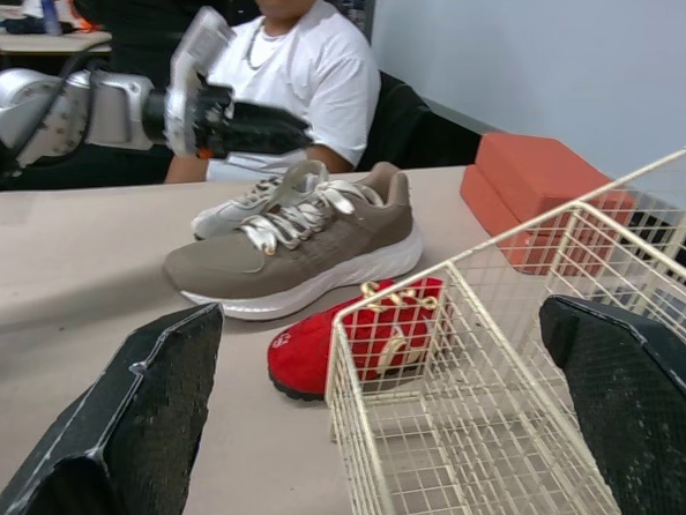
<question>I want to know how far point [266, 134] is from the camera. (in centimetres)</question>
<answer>It's 37.9 centimetres away.</answer>
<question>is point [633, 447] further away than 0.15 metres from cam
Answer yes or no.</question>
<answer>no</answer>
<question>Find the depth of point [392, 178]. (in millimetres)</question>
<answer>That's 435 millimetres.</answer>
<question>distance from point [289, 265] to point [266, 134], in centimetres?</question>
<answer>Around 11.1 centimetres, point to point.</answer>
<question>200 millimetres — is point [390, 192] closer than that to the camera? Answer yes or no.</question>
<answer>no</answer>
